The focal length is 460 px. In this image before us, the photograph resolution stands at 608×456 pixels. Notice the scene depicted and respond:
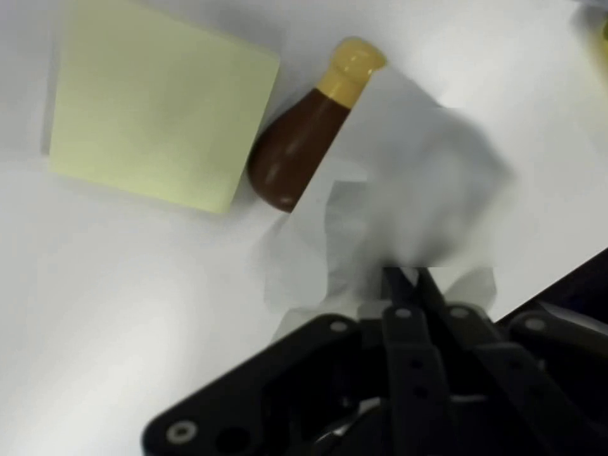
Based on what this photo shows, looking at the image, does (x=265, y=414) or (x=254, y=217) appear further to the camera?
(x=254, y=217)

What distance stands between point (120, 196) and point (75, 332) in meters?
0.098

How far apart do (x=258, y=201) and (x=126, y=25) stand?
0.096 m

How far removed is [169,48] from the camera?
0.594 feet

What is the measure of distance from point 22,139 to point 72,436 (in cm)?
22.1

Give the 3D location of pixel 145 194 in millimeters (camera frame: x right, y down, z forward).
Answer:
(-72, -15, 215)

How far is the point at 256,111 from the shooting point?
19.9 cm

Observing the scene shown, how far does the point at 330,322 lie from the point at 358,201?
50 mm

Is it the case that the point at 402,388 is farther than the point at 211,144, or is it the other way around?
the point at 211,144

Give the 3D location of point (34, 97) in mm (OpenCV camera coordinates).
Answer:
(-108, -52, 192)

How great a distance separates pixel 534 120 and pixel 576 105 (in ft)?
0.069

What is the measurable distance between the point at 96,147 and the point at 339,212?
0.111 meters

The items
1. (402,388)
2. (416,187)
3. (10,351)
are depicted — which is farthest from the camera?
(10,351)

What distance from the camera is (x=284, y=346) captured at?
11.2 centimetres

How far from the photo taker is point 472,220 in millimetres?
151

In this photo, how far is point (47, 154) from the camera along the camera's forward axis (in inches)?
8.14

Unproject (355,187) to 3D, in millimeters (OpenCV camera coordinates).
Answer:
(17, -14, 155)

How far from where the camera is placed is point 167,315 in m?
0.271

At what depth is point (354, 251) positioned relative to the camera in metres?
0.157

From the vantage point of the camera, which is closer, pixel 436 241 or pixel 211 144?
pixel 436 241

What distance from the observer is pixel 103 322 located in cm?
26.8

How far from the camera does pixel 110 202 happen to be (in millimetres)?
224

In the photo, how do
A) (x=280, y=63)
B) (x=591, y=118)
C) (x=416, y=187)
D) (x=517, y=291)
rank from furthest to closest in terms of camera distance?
(x=517, y=291) > (x=591, y=118) > (x=280, y=63) > (x=416, y=187)
